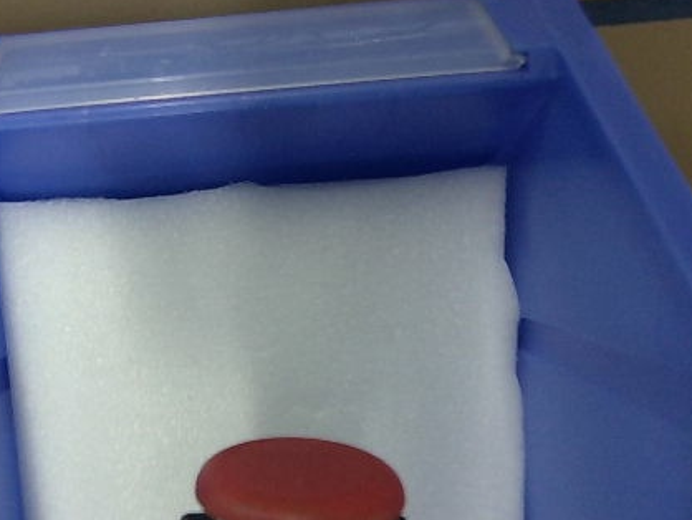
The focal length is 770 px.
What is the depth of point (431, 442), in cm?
26.1
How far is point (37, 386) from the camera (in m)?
0.260
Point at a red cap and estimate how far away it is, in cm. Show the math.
Location: (293, 497)
Edges: (197, 498), (403, 498)
Span in the image = 403 - 197 = 206 px
True span ≈ 3.8 cm
Depth = focal length * true span / span in the image = 770 * 3.8 / 206 = 14.2 cm
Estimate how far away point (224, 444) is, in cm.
26.2
